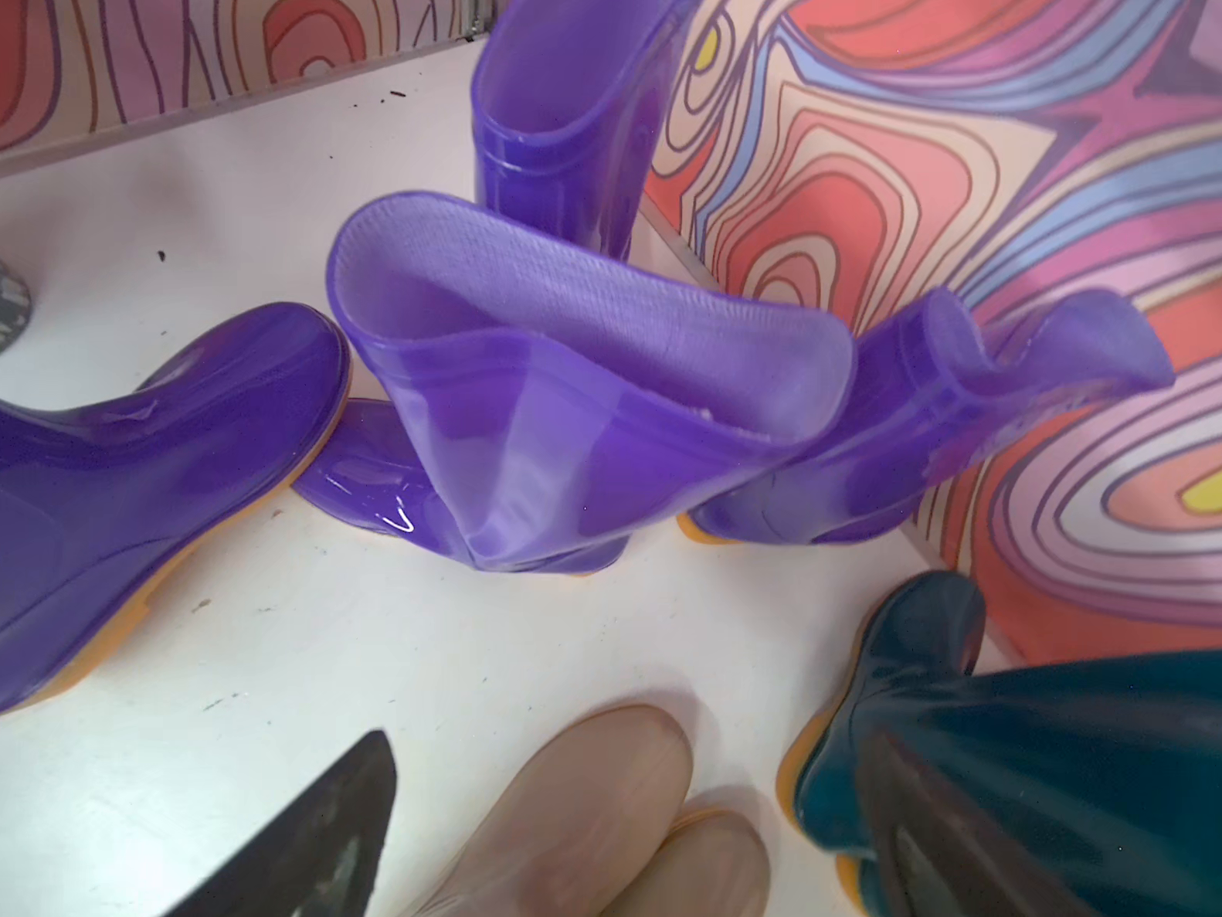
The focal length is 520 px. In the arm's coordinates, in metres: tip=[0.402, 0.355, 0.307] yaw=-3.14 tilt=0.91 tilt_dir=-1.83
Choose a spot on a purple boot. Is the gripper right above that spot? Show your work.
Purple boot: at (21, 595)
Where the gripper would land: (496, 714)
Offset right in the image ≈ -0.191 m
Offset up in the image ≈ 0.041 m
Image right, in the arm's axes = (cos(yaw), sin(yaw)) = (cos(-3.14), sin(-3.14)) = (-1.000, -0.002)
Image up, in the arm's axes = (-sin(yaw), cos(yaw)) = (0.002, -1.000)
Move = offset right × image right + offset up × image up = -0.191 × (-1.000, -0.002) + 0.041 × (0.002, -1.000) = (0.191, -0.041) m
Target = tip + move = (0.402, 0.355) + (0.191, -0.041) = (0.593, 0.314) m
Distance to move = √(0.191² + (-0.041)²) = 0.195 m
Lined up (within 0.02 m)? 0.195 ≥ 0.02, so no
